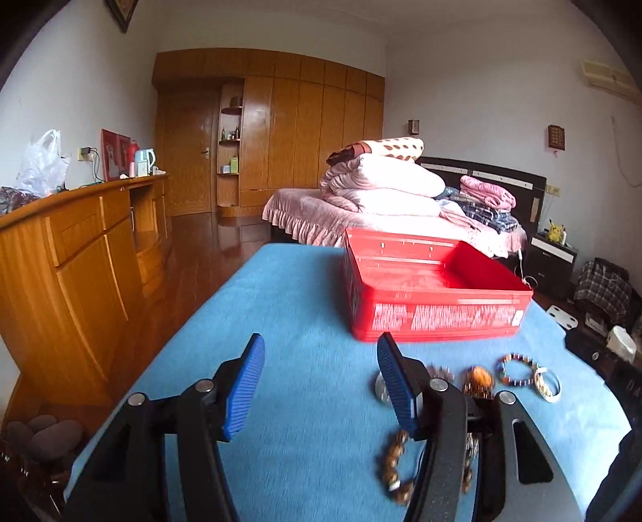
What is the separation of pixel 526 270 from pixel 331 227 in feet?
5.874

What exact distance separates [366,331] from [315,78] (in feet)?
12.684

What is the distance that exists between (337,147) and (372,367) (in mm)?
3755

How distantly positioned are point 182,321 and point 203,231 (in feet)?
6.002

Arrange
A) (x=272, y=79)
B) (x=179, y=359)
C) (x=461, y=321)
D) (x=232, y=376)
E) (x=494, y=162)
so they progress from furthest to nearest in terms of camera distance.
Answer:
(x=272, y=79), (x=494, y=162), (x=461, y=321), (x=179, y=359), (x=232, y=376)

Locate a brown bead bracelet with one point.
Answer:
(395, 462)

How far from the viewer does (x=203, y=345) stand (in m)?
0.227

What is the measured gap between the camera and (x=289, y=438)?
14.7cm

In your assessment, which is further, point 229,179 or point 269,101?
point 229,179

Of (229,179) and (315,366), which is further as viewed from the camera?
(229,179)

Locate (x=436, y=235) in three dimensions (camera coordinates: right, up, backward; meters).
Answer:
(0.583, 0.195, -1.143)

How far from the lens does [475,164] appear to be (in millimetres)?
2212

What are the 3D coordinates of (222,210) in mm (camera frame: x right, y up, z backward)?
(-1377, 886, -3198)

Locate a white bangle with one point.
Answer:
(548, 384)

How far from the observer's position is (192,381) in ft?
0.592

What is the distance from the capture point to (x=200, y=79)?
7.440 feet

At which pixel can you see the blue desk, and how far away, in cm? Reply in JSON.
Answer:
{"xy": [281, 305], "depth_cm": 31.3}

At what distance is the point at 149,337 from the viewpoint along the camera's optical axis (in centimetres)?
91.2

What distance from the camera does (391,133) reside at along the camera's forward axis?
3371mm

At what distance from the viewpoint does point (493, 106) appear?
1.769 meters

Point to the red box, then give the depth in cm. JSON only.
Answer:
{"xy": [433, 297], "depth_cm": 22.9}
